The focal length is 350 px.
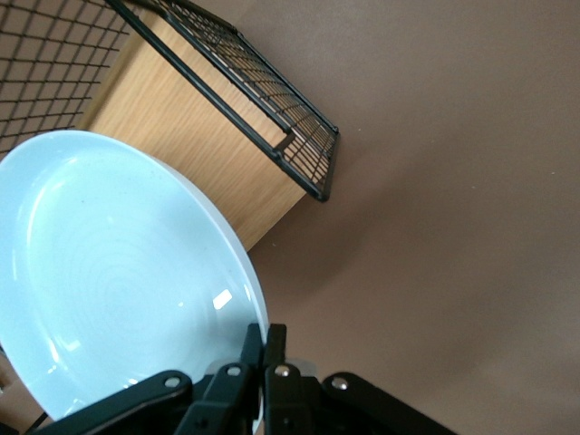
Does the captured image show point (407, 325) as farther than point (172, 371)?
Yes

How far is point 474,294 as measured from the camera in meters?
0.425

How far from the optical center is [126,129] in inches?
9.70

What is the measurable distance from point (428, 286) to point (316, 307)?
0.144 meters

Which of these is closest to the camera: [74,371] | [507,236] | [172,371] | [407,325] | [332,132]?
[172,371]

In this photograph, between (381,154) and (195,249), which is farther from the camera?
(381,154)

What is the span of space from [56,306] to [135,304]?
5.5cm

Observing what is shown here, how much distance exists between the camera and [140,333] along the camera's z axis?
198mm

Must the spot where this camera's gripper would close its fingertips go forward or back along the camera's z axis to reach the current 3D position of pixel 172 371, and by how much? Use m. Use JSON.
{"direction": "back", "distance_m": 0.047}

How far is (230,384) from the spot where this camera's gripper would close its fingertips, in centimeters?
5.4

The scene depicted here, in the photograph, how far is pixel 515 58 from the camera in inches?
13.15

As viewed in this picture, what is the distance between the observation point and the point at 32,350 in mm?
201

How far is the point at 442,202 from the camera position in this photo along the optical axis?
15.44 inches

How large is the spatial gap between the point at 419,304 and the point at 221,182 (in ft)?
1.030

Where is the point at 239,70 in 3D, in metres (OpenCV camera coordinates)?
(-0.034, -0.095, 0.223)

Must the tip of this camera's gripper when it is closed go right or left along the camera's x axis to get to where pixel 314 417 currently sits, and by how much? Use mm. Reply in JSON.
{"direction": "right", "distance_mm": 17}

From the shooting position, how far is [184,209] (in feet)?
0.543

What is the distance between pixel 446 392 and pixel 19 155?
0.543 m

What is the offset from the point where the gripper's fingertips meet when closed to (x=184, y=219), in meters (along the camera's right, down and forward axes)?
(-0.041, -0.059, 0.004)

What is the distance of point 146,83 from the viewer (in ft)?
0.762

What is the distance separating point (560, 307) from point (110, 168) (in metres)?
0.495

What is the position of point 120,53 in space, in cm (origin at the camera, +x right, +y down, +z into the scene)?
(-11.2, -10.8, 22.8)

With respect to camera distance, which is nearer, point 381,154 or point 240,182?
point 240,182

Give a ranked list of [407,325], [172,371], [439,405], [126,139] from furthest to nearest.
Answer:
[439,405] → [407,325] → [126,139] → [172,371]

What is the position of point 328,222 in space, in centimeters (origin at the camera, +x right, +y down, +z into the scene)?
(4.3, 0.4, 42.0)

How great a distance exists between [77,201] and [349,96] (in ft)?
0.918

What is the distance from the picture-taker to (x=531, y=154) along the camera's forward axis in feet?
1.186
